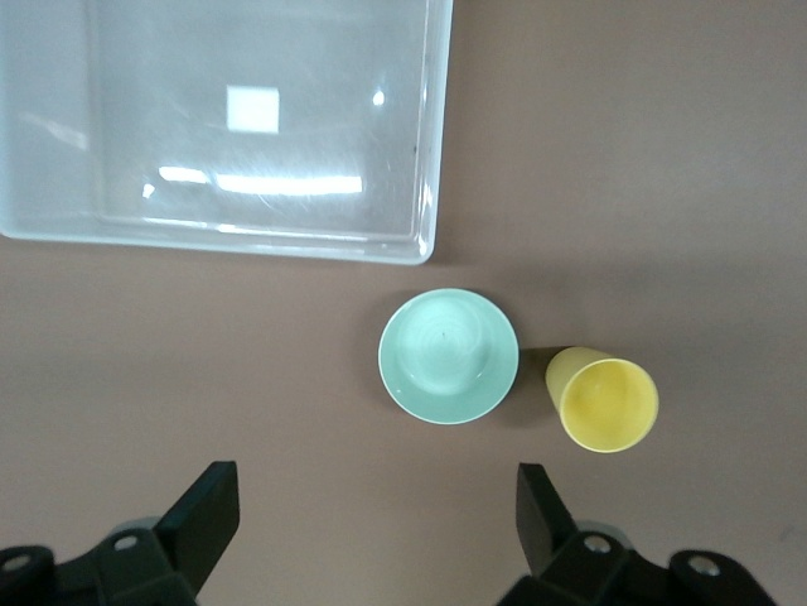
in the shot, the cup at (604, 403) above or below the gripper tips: Above.
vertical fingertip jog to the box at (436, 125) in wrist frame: 0.17 m up.
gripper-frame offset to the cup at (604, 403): 0.18 m to the right; 0.05 m down; 0.26 m forward.
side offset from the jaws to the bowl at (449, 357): 0.05 m to the right.
